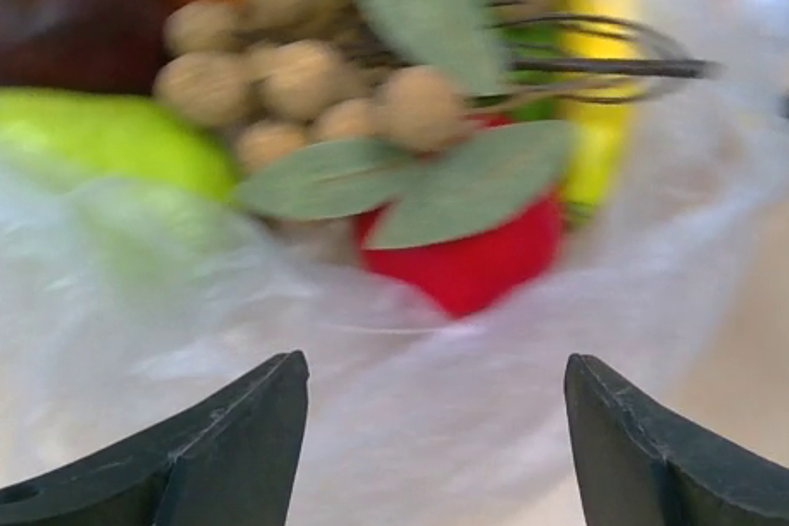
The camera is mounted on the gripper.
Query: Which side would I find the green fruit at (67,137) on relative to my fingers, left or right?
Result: left
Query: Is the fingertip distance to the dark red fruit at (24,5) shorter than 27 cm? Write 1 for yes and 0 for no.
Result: 1
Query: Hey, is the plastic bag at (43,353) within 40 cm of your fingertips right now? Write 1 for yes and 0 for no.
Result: 1
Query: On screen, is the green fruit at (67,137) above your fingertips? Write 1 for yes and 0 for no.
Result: 1
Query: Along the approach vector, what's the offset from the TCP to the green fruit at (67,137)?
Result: roughly 7 cm
